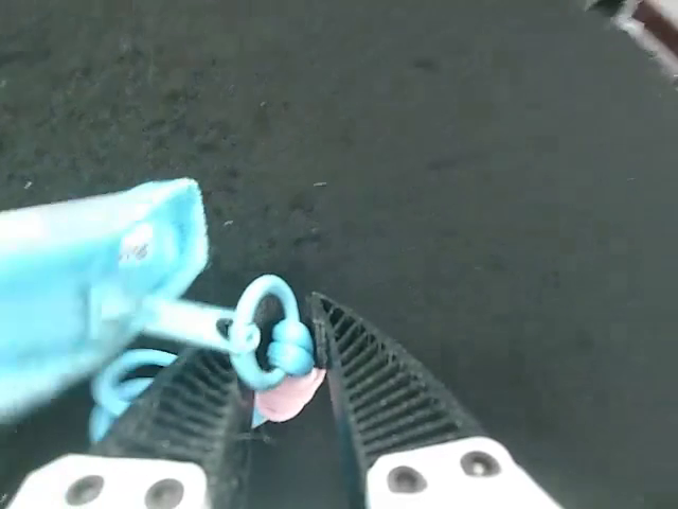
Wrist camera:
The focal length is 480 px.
Estimate the distance between the camera and point (x=534, y=66). In inches, please. Return JSON. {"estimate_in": 11.7}
Is point (x=341, y=334) nearer the camera than point (x=620, y=320) is? Return JSON. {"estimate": true}
Is point (x=229, y=283) more in the foreground than point (x=522, y=301)? Return JSON. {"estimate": true}
Which one is deeper in the image, point (x=375, y=350) or point (x=477, y=135)? Return JSON. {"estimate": "point (x=477, y=135)"}
Point (x=534, y=66) from point (x=341, y=334), distance in inches? Return JSON. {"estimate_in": 9.8}
Estimate the true distance between point (x=375, y=350) and point (x=620, y=320). In inches, please. Return JSON. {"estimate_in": 7.9}
